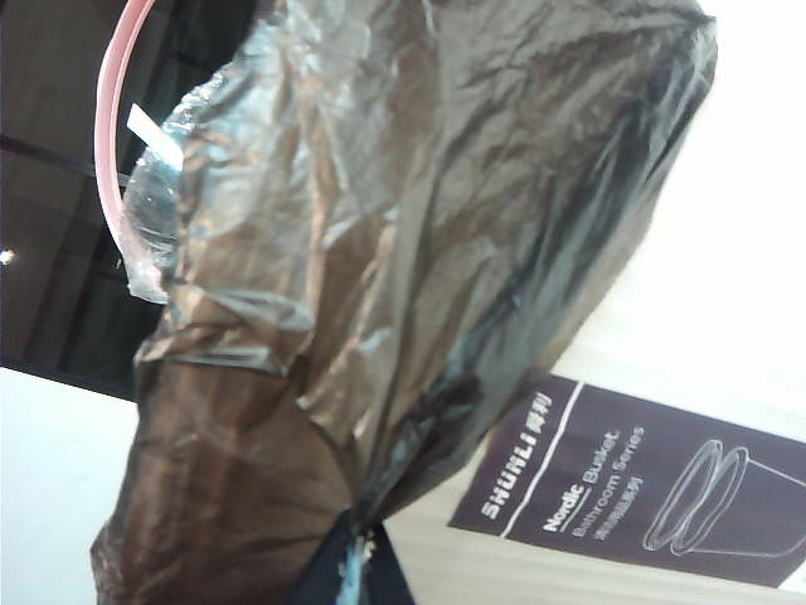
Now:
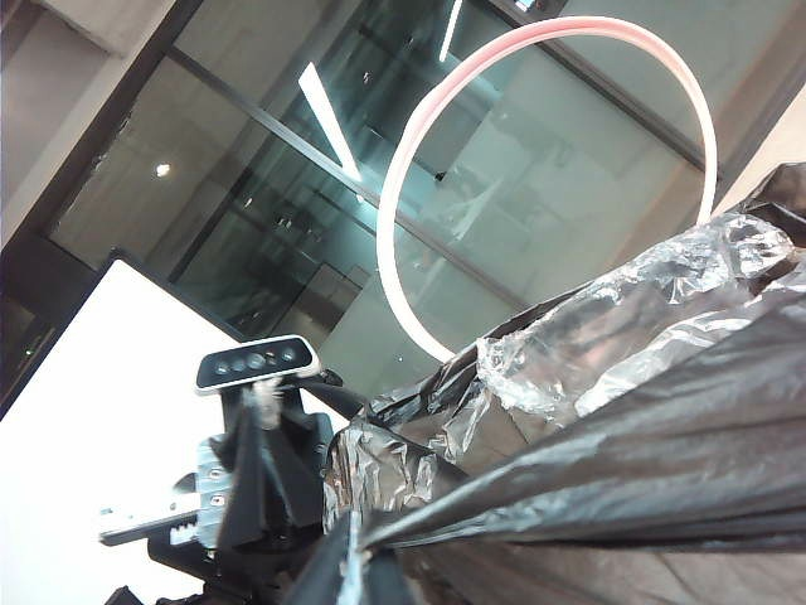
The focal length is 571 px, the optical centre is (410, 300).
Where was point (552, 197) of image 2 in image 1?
hidden
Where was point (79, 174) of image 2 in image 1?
out of view
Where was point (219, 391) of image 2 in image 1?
out of view
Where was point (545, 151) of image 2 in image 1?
hidden
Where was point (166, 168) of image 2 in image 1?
[10, 253]
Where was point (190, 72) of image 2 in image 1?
[3, 150]
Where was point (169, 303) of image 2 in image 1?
[10, 377]
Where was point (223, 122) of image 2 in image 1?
[59, 190]
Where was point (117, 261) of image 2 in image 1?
out of view
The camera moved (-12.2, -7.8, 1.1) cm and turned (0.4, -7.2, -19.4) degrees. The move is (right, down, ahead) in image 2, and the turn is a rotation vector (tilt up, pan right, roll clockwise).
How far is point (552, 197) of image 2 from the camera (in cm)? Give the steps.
In image 1: hidden, so can't triangulate
Depth by eye ≈ 284.1 cm
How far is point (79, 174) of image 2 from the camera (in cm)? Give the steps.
In image 1: out of view, so can't triangulate
Depth by eye ≈ 267.7 cm
